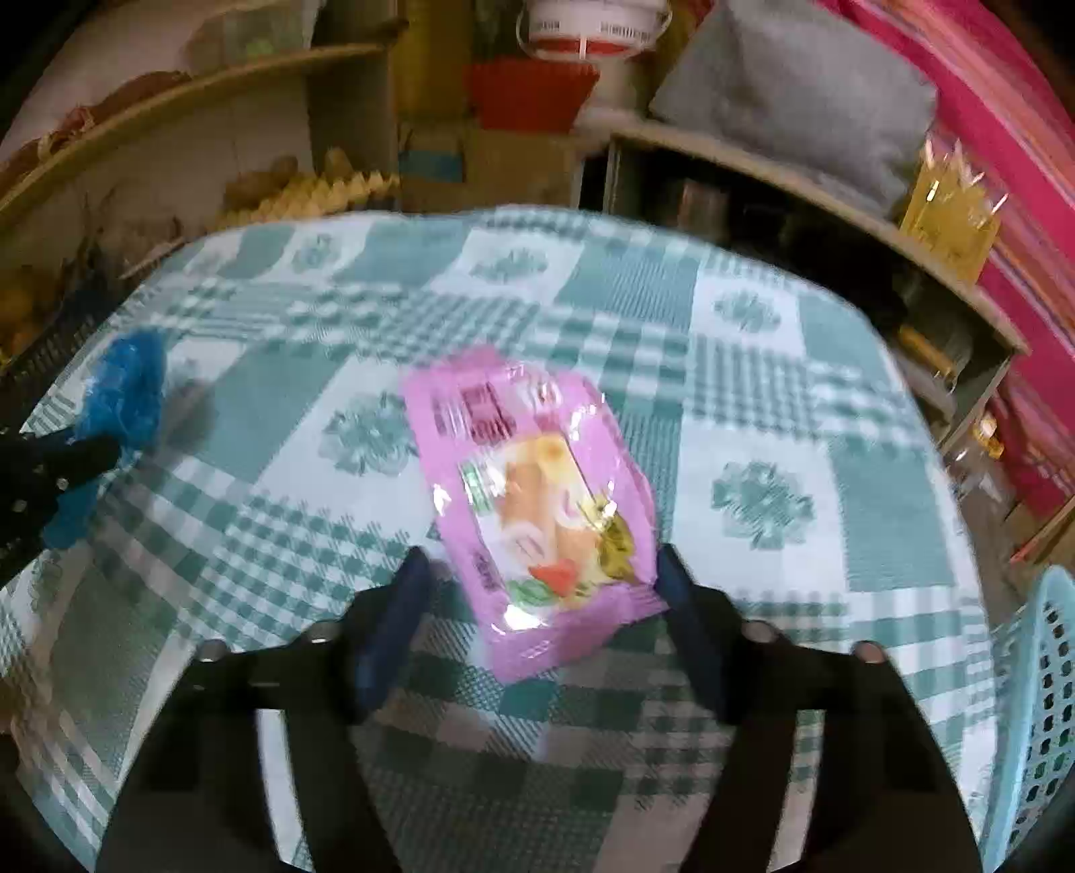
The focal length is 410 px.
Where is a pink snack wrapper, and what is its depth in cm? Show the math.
Pixel: (546, 520)
Edge pixels: (441, 535), (633, 463)
Apparent size = √((633 - 441)² + (535 - 463)²) = 205 px
Actual size ≈ 6.6 cm
Distance = focal length · actual size / apparent size = 410 · 6.6 / 205 = 13.2 cm
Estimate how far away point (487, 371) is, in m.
0.170
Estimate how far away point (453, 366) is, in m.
0.178
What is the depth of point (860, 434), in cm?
17.4
